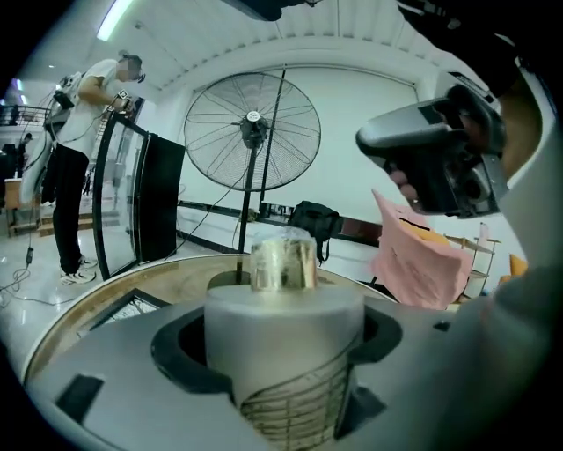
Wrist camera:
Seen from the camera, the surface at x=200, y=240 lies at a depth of 1.602m.
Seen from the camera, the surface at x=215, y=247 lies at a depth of 1.548m.
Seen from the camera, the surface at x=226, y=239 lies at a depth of 1.488m.
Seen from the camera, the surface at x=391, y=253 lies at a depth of 0.642m.
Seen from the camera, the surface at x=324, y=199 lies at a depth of 1.361m.
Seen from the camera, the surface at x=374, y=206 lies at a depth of 1.225m.
